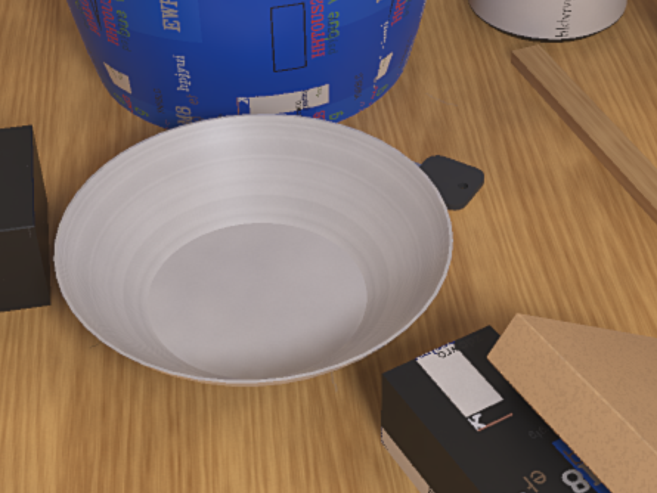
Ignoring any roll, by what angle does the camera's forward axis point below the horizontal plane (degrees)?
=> 43
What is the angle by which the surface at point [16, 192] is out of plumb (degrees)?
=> 90
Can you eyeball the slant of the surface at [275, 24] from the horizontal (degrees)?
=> 84
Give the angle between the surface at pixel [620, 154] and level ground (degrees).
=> 0
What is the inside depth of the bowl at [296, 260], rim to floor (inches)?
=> 1.2
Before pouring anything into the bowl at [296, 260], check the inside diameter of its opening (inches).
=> 5.3
